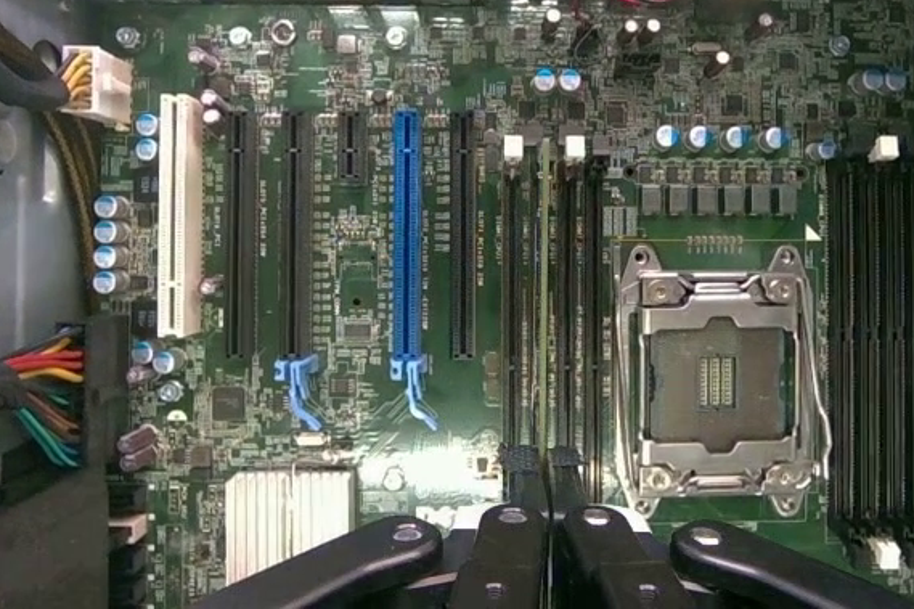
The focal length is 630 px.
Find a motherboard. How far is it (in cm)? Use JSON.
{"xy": [416, 243], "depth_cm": 23.5}
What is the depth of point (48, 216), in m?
0.220
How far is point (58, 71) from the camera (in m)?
0.204
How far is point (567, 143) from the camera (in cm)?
22.4
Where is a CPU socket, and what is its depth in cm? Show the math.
Pixel: (720, 412)
Opposite edges: (721, 493), (723, 271)
Apparent span = √((723 - 721)² + (493 - 271)²) = 222 px
Actual span ≈ 8.4 cm
Distance = focal length · actual span / apparent span = 630 · 8.4 / 222 = 23.8 cm
